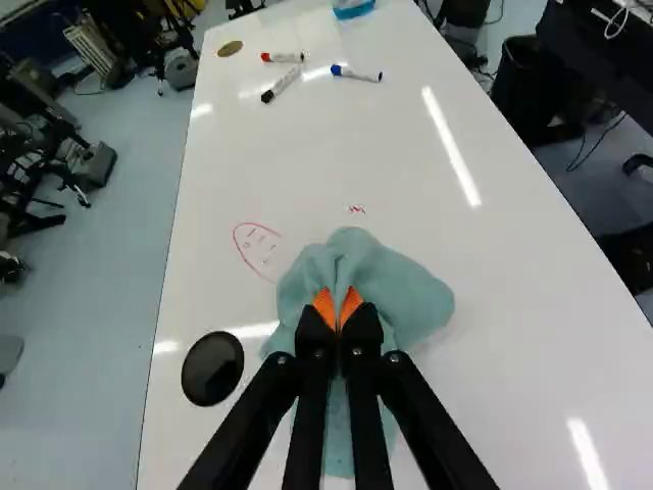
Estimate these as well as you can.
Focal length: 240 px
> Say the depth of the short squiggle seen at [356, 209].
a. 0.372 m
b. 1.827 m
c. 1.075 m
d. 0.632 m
a
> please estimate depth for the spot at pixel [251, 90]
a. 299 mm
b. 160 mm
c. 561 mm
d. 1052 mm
c
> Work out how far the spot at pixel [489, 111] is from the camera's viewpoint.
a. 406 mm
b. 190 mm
a
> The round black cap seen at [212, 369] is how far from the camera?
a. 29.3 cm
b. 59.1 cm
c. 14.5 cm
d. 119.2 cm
a
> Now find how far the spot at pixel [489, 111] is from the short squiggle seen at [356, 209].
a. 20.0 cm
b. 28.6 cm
b
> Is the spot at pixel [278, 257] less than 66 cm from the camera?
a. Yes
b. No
a
